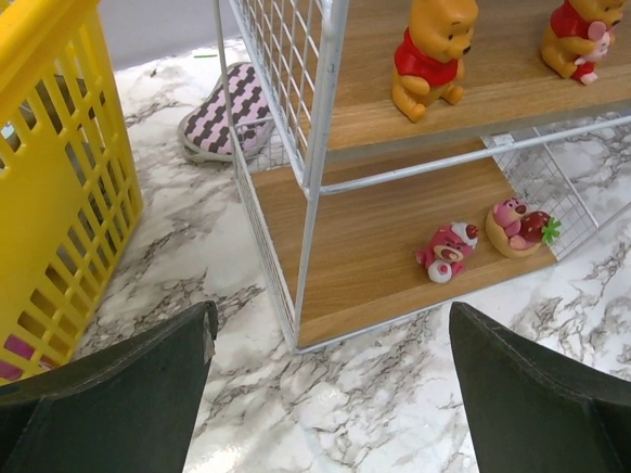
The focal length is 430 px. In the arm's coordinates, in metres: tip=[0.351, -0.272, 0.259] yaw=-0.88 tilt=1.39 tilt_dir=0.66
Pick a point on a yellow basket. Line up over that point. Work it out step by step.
Yellow basket: at (71, 199)
Where the gripper would land: (300, 420)
Error right in the image ≈ -0.162 m
Error up in the image ≈ 0.112 m
Image right, in the arm's axes = (cos(yaw), sin(yaw)) = (cos(-0.88), sin(-0.88)) = (0.637, -0.771)
Image up, in the arm's axes = (-sin(yaw), cos(yaw)) = (0.771, 0.637)
Move = error right × image right + error up × image up = -0.162 × (0.637, -0.771) + 0.112 × (0.771, 0.637) = (-0.017, 0.196) m
New position = tip + move = (0.351, -0.272) + (-0.017, 0.196) = (0.334, -0.076) m
Length of the move = √((-0.017)² + 0.196²) = 0.197 m
Lined up before moving (within 0.02 m)? 0.197 ≥ 0.02, so no
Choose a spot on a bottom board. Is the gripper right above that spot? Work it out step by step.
Bottom board: at (364, 281)
Where the gripper would land: (300, 420)
Error right in the image ≈ 0.054 m
Error up in the image ≈ 0.124 m
Image right, in the arm's axes = (cos(yaw), sin(yaw)) = (cos(-0.88), sin(-0.88)) = (0.637, -0.771)
Image up, in the arm's axes = (-sin(yaw), cos(yaw)) = (0.771, 0.637)
Move = error right × image right + error up × image up = 0.054 × (0.637, -0.771) + 0.124 × (0.771, 0.637) = (0.130, 0.037) m
New position = tip + move = (0.351, -0.272) + (0.130, 0.037) = (0.481, -0.235) m
Length of the move = √(0.130² + 0.037²) = 0.135 m
Lined up (within 0.02 m)? 0.135 ≥ 0.02, so no
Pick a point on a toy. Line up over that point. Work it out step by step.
Toy: at (429, 53)
Where the gripper would land: (300, 420)
Error right in the image ≈ 0.031 m
Error up in the image ≈ 0.090 m
Image right, in the arm's axes = (cos(yaw), sin(yaw)) = (cos(-0.88), sin(-0.88)) = (0.637, -0.771)
Image up, in the arm's axes = (-sin(yaw), cos(yaw)) = (0.771, 0.637)
Move = error right × image right + error up × image up = 0.031 × (0.637, -0.771) + 0.090 × (0.771, 0.637) = (0.089, 0.033) m
New position = tip + move = (0.351, -0.272) + (0.089, 0.033) = (0.440, -0.239) m
Length of the move = √(0.089² + 0.033²) = 0.095 m
Lined up before moving (within 0.02 m)? 0.095 ≥ 0.02, so no
